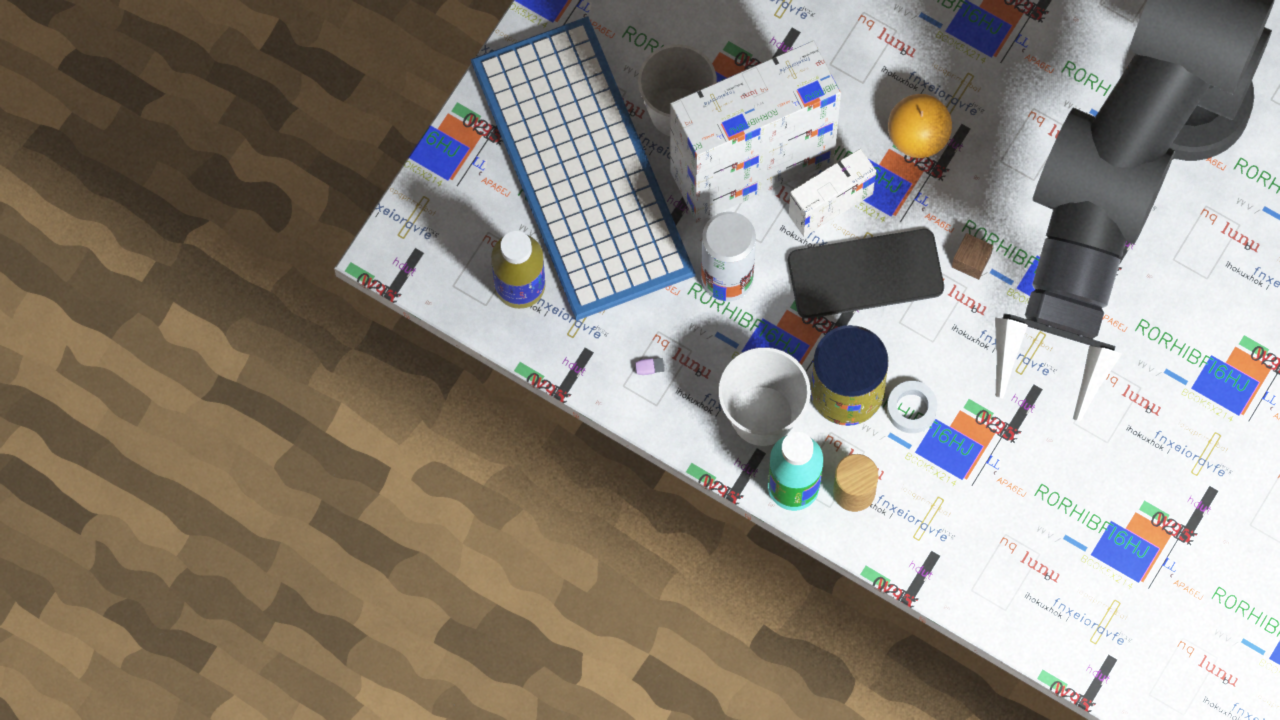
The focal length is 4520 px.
the can seen at (849,375) depth value:
15ft
camera-to-cylinder seen at (855,482) distance:
15ft
the cup seen at (764,394) depth:
15ft
